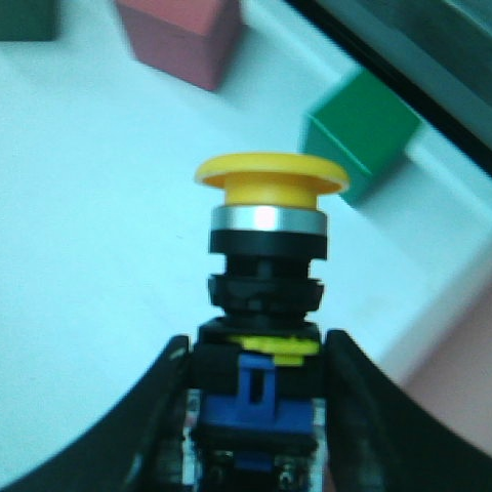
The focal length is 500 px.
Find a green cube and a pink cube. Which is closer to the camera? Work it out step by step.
Green cube: at (2, 19), depth ≈ 32.5 cm
Pink cube: at (187, 38), depth ≈ 29.4 cm
Compare the depths: 29.4 < 32.5
Closer to the camera: pink cube
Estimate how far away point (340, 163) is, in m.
0.295
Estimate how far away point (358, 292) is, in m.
0.312
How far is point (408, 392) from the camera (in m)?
0.291
